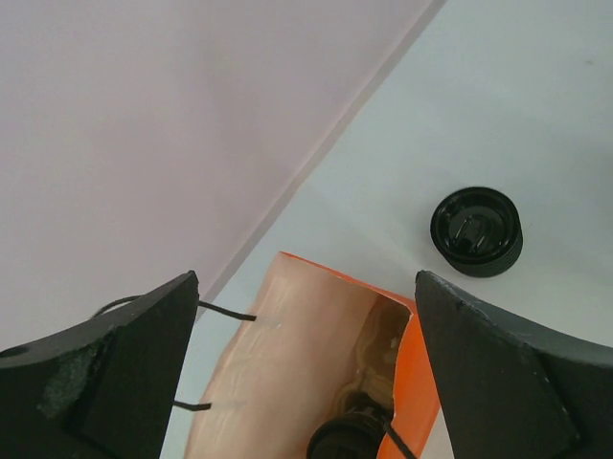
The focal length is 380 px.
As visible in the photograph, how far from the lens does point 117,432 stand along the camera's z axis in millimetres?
86

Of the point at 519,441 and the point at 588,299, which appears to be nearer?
the point at 519,441

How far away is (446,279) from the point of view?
1.534ft

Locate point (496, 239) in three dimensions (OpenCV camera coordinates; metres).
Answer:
(0.198, 0.007, 0.395)

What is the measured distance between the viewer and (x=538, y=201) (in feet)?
1.44

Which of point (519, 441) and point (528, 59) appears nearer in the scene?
point (519, 441)

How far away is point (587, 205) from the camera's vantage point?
41.4 cm

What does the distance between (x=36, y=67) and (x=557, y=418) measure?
1.469 ft

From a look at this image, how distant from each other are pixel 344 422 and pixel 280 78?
42.9 centimetres

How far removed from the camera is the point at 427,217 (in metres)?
0.50

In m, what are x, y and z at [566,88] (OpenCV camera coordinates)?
(0.318, -0.178, 0.458)

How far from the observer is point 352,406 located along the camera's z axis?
438 millimetres

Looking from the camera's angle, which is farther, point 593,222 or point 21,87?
point 593,222

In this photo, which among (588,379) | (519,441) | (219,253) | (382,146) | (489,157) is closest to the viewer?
(588,379)

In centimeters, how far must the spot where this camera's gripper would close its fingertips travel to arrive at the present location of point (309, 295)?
18.8

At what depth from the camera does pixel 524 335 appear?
0.08 meters

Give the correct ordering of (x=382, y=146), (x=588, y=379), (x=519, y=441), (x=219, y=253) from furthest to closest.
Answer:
(x=219, y=253) > (x=382, y=146) > (x=519, y=441) > (x=588, y=379)

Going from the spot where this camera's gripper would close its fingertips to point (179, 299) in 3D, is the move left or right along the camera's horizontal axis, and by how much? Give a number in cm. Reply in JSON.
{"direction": "left", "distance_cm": 4.2}

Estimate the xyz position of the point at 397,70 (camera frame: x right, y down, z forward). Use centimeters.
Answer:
(14.0, -25.8, 59.0)

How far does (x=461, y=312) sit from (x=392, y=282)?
0.41 metres

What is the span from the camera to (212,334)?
0.63 m

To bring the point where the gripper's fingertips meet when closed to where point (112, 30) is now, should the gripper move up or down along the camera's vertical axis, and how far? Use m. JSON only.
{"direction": "up", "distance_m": 0.216}

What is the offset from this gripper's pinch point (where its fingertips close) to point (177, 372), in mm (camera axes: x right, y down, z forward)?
(-42, 29, -25)

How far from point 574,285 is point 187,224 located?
1.634 ft

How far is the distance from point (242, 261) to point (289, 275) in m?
0.36

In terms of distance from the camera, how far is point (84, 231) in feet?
1.52

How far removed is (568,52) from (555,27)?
4.5cm
